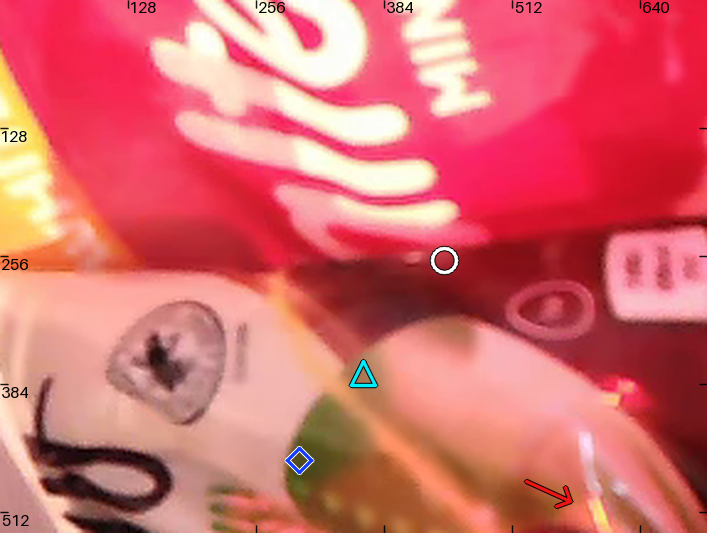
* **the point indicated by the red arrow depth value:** 3.8 inches.
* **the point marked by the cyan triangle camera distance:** 4.1 inches.
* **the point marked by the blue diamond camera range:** 4.2 inches.
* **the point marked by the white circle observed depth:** 4.2 inches.
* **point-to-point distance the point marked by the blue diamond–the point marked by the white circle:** 0.9 inches.
